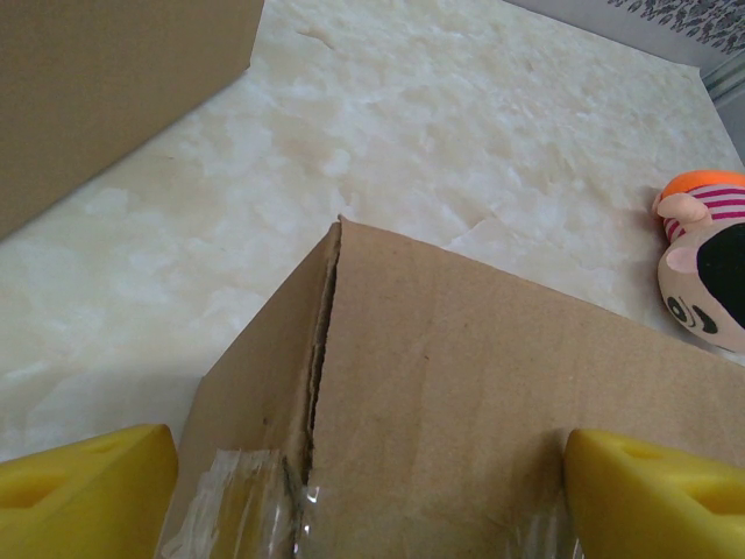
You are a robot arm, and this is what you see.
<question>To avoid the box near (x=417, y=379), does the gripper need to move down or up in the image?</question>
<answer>down</answer>
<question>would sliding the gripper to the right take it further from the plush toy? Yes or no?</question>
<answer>no</answer>
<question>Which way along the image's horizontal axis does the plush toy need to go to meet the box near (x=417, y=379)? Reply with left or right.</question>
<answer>left</answer>
